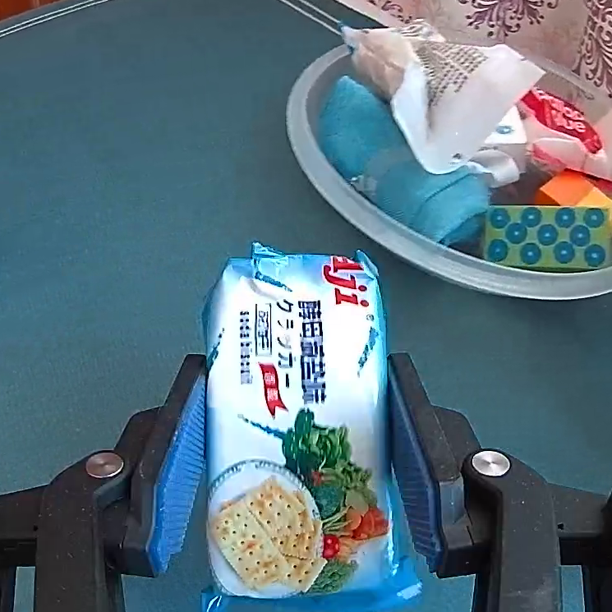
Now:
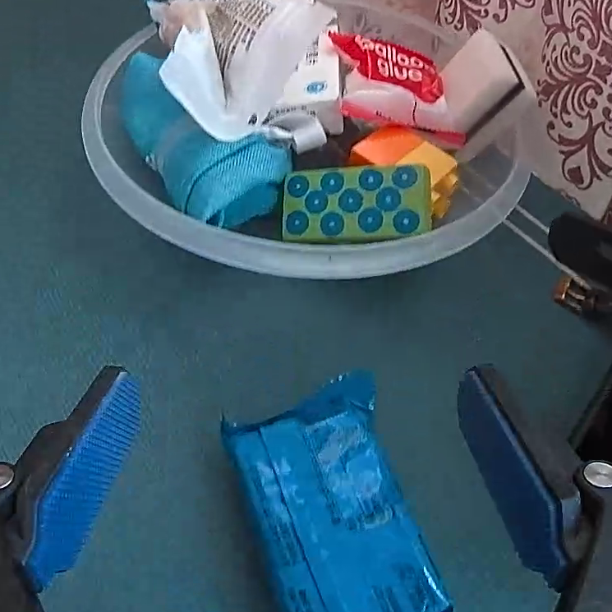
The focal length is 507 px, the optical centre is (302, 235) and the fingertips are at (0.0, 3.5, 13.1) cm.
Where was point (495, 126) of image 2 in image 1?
out of view
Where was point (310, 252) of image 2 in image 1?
[519, 276]
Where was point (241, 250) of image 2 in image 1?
[463, 270]
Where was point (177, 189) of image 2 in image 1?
[400, 210]
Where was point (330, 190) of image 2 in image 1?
[529, 223]
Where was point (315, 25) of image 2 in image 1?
[524, 79]
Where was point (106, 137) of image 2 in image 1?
[321, 155]
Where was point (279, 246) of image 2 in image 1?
[496, 269]
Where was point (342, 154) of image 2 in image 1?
[533, 193]
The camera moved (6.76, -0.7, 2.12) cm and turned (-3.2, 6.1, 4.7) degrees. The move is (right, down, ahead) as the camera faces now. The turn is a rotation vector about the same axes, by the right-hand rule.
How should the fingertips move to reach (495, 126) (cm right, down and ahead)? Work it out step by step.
In image 1: out of view, so can't triangulate
Depth ≈ 23.9 cm
Right of the camera ≈ 9.8 cm
Down from the camera ≈ -5.5 cm
From the fingertips = (right, down, depth) − fingertips = (9.8, -5.5, 23.9) − (0.0, 3.5, 13.1) = (9.8, -9.0, 10.8) cm
Between the fingers? no
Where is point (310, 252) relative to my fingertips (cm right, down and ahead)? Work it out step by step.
In image 1: (519, 276)
Lens distortion: too large to triangulate
Depth ≈ 17.5 cm
Right of the camera = (x − centre x) × depth / focal length = (310 − 302) × 17.5 / 507 = 0.3 cm
Down from the camera = (y − centre y) × depth / focal length = (252 − 235) × 17.5 / 507 = 0.6 cm
From the fingertips = (right, down, depth) − fingertips = (0.3, 0.6, 17.5) − (0.0, 3.5, 13.1) = (0.3, -2.9, 4.4) cm
Between the fingers? no
